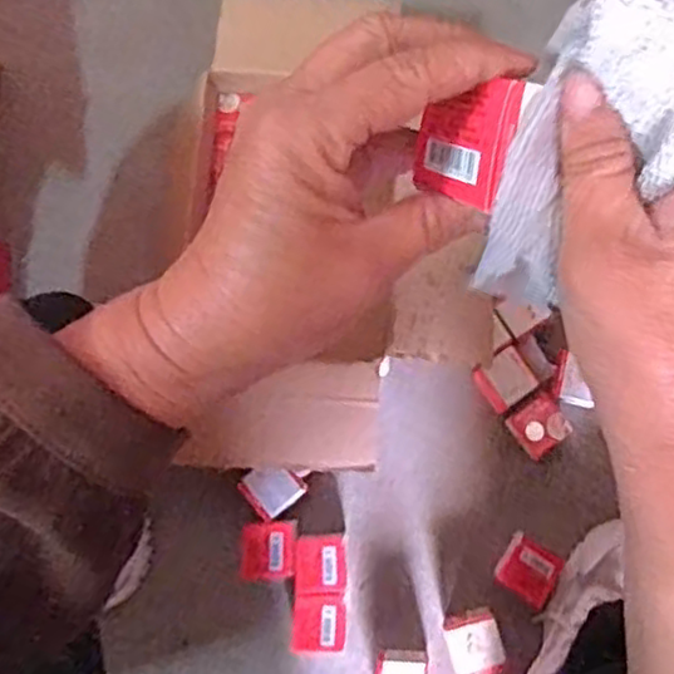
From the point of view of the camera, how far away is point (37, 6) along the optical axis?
864 millimetres

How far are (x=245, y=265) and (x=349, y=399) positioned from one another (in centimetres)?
46.0

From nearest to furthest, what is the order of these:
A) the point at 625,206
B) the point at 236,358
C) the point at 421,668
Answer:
the point at 625,206 < the point at 236,358 < the point at 421,668

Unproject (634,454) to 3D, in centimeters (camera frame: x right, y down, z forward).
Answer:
(8.7, 3.4, 23.7)

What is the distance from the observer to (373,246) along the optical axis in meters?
0.25

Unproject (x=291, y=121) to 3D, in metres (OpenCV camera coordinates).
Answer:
(-0.013, -0.062, 0.229)

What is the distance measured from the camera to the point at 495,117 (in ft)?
0.77

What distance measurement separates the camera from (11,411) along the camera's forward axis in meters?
0.25

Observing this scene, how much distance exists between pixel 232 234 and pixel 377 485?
1.781 ft

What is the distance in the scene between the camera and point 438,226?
0.844 feet

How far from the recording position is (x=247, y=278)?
0.24 meters

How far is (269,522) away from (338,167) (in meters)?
0.53

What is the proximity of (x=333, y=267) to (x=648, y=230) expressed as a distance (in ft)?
0.30

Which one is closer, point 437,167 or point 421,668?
point 437,167

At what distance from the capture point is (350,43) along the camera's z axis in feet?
0.80

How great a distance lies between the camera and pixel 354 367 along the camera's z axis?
2.261 ft

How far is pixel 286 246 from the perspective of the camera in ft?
0.78

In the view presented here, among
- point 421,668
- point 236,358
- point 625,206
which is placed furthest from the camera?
point 421,668

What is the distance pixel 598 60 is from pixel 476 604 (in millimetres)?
599

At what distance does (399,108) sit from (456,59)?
0.90 inches

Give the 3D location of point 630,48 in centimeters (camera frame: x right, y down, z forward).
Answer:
(8.1, -8.0, 20.9)
